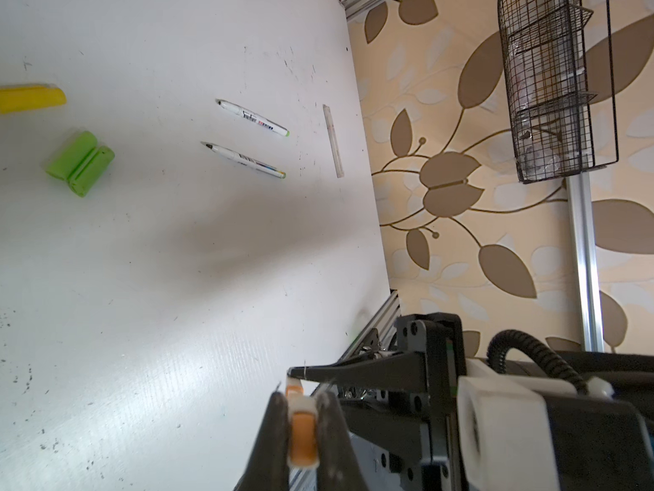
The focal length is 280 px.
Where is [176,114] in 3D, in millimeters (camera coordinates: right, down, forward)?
(-156, -126, 278)

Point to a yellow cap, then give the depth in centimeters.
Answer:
(27,99), 17.3 centimeters

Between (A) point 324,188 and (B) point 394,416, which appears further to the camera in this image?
(A) point 324,188

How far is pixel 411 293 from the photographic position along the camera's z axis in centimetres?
83.9

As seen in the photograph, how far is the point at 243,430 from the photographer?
1.029 ft

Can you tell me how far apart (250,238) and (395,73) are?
0.635 m

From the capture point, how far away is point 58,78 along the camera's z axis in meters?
0.195

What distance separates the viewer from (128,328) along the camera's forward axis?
220mm

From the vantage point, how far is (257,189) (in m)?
0.372

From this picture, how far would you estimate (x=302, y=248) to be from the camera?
1.478 ft

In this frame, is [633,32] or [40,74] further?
[633,32]

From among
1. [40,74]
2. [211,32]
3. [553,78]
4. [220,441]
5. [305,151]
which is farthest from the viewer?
[553,78]

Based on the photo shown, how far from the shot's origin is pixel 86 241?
0.200m

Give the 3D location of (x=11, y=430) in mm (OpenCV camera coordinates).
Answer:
(-197, 108, 157)

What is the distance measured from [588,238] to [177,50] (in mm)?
781

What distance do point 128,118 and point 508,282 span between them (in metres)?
0.805

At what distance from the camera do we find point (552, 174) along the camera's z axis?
1.754 ft
